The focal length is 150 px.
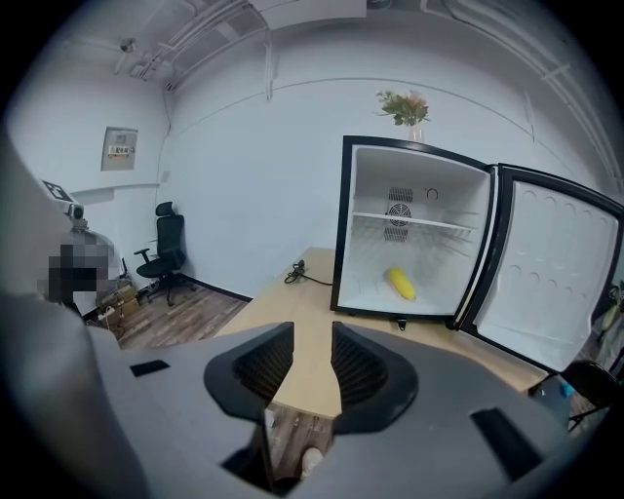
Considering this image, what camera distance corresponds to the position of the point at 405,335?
34.0cm

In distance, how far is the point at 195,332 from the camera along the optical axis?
1.036m

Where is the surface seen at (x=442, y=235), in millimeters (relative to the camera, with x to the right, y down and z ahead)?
(472, -51, 435)

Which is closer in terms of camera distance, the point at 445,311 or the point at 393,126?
the point at 445,311

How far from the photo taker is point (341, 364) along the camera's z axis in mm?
87

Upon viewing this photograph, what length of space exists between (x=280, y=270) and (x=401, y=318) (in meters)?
1.096

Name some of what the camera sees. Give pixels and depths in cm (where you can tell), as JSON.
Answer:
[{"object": "corn", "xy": [402, 283], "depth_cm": 43.9}, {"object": "small plant", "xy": [408, 105]}]

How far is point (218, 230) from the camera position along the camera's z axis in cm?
138.6

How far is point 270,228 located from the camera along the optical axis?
1.238m

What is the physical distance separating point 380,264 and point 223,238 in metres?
1.472

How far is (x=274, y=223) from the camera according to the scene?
1218 millimetres

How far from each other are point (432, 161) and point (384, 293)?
40.4cm

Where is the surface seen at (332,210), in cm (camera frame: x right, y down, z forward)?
(14.9, -29.0, 106.2)

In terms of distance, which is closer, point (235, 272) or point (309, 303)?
point (309, 303)

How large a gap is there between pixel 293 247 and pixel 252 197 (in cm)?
57.9

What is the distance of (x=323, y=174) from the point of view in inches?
40.31

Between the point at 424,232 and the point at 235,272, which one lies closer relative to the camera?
the point at 424,232

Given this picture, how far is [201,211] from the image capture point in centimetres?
138.5
